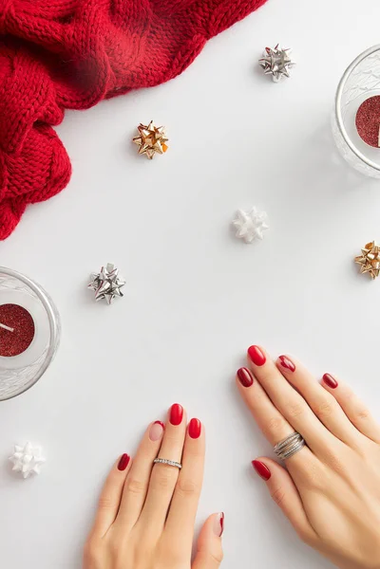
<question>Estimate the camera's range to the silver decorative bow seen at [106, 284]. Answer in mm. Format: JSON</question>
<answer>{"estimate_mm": 498}</answer>
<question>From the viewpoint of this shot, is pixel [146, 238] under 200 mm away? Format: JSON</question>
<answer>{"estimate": false}</answer>
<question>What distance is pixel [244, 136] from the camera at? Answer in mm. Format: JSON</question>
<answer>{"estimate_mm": 505}</answer>
